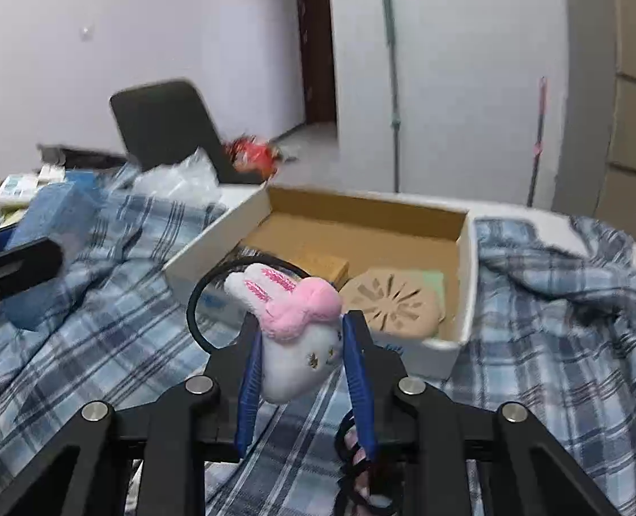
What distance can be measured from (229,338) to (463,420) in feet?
0.722

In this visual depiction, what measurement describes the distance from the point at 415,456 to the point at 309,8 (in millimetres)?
4416

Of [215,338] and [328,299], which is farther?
[215,338]

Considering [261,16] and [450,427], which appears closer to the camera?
[450,427]

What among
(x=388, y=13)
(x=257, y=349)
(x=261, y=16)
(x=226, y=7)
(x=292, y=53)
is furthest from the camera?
(x=292, y=53)

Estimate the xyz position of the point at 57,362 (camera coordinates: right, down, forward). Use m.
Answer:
(-0.208, 0.090, 0.214)

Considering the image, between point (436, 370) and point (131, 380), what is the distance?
21.9 centimetres

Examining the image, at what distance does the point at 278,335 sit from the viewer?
0.109m

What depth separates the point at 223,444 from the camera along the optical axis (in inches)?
2.66

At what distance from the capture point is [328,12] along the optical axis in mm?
3290

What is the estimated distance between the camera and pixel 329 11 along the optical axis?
328.3 centimetres

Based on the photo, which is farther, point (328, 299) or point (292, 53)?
point (292, 53)

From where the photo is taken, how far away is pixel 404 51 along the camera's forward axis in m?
1.137

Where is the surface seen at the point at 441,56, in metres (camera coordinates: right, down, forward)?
(0.481, -0.749, 1.097)

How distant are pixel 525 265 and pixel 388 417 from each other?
281mm

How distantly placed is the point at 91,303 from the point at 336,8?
53.65 inches

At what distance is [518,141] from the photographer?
1.156 metres

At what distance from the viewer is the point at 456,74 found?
111.5 centimetres

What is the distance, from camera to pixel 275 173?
278.5cm

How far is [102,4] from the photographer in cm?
125.9

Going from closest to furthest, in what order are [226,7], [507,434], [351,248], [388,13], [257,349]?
1. [507,434]
2. [257,349]
3. [351,248]
4. [388,13]
5. [226,7]

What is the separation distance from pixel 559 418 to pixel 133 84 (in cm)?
227.9

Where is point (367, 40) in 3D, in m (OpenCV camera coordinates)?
(0.205, -0.843, 1.160)
